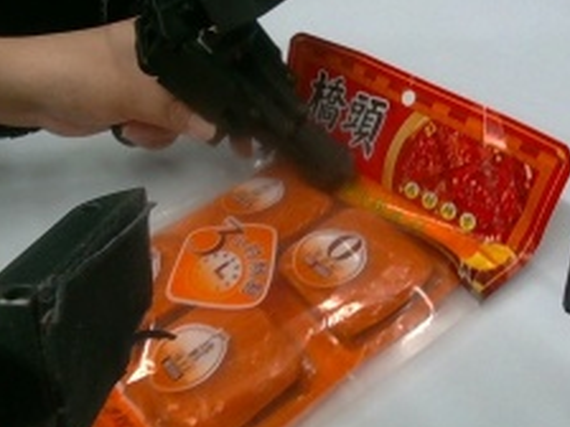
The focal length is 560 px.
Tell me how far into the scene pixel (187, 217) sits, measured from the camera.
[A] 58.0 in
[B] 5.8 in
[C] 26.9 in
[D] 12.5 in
D
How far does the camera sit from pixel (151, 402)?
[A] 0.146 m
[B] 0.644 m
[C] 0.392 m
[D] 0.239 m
D
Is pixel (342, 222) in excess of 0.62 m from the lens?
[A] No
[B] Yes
A
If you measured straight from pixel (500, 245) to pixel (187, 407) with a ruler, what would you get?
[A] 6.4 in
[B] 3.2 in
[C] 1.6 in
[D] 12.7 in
A
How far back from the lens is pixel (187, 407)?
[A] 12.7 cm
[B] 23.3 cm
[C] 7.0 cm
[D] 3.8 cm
B
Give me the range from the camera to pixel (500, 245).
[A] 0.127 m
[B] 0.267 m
B
